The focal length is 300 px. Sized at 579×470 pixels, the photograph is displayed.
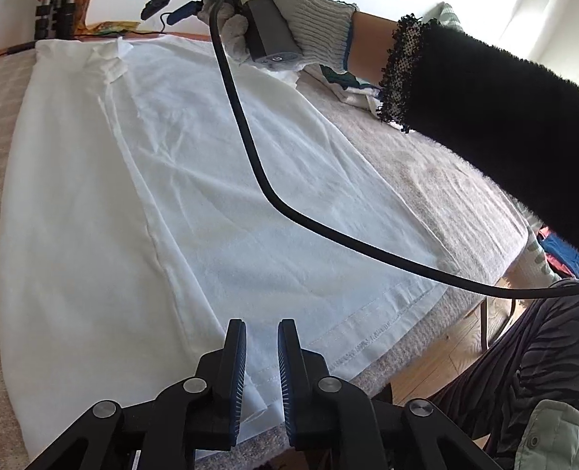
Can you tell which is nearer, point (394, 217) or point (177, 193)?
point (177, 193)

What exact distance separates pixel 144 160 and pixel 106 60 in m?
0.178

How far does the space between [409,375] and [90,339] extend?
0.735m

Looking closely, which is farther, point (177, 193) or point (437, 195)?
point (437, 195)

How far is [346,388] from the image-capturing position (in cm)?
7.3

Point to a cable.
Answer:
[313, 225]

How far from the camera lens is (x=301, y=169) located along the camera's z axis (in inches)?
10.00

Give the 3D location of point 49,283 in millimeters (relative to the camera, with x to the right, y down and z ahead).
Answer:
(-114, 22, 106)

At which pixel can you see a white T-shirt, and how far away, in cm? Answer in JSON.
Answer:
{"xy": [189, 182], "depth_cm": 18.6}

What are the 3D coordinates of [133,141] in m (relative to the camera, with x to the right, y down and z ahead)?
(-0.115, -0.072, 0.193)

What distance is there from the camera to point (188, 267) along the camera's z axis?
0.145 m

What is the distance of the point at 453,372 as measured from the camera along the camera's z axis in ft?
2.283

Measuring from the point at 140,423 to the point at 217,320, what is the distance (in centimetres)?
7.6

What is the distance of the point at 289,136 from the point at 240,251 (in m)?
0.165

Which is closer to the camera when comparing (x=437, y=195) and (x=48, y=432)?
(x=48, y=432)

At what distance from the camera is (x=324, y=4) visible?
187 millimetres

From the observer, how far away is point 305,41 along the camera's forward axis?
207 millimetres

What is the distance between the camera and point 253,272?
6.33 inches

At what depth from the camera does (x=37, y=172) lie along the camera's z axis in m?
0.141
